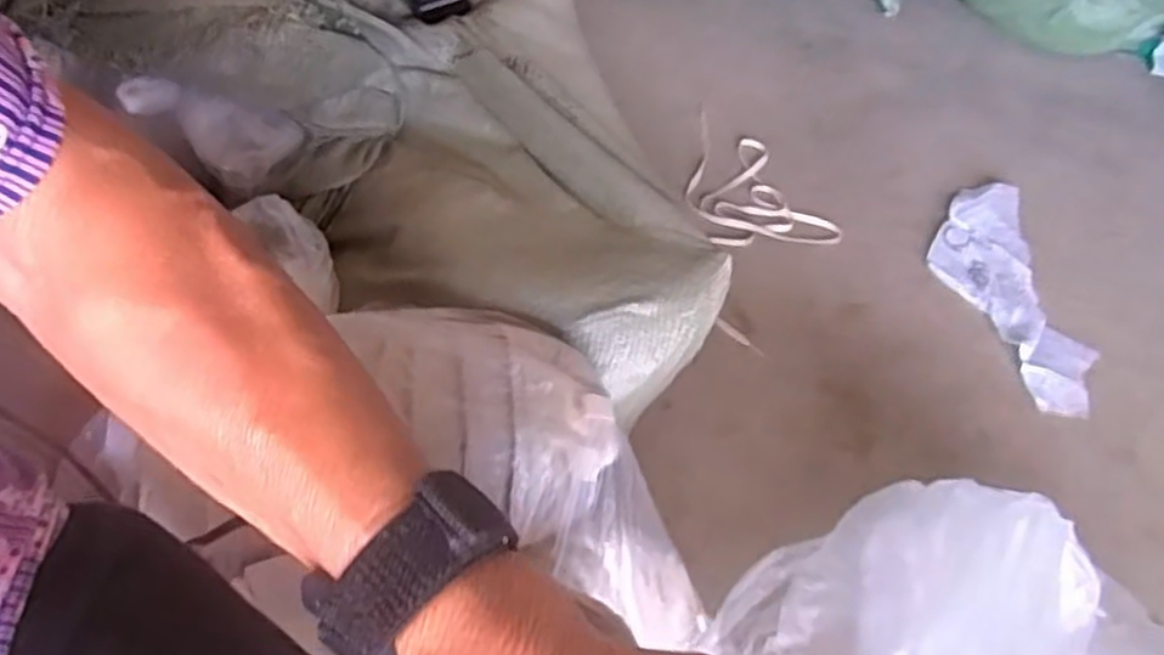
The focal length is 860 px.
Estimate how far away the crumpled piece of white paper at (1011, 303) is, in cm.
94.6
